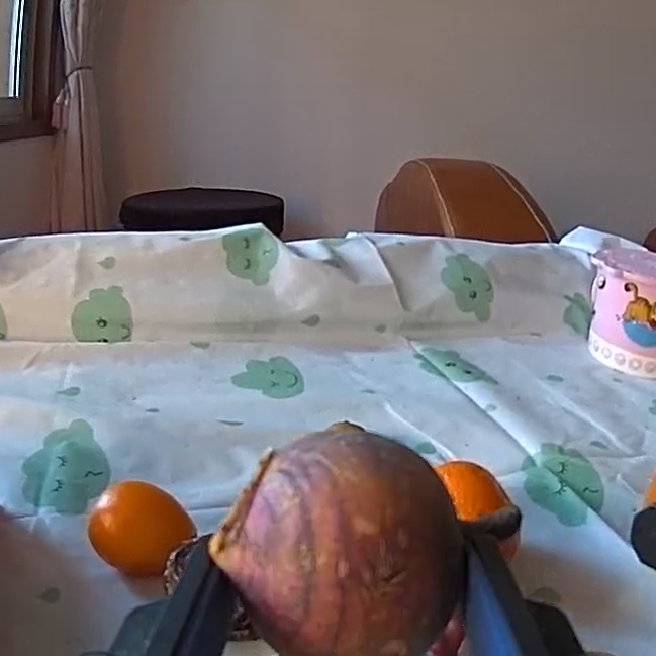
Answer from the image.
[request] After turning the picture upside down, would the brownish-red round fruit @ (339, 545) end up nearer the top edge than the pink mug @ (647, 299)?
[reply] yes
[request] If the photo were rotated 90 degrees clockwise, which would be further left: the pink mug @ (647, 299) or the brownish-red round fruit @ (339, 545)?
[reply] the brownish-red round fruit
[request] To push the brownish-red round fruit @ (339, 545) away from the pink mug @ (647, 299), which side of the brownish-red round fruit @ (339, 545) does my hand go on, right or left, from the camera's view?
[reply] right
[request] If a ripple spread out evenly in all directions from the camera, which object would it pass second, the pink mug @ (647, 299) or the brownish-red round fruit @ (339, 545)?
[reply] the pink mug
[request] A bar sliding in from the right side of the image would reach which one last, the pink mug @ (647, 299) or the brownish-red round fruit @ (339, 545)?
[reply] the brownish-red round fruit
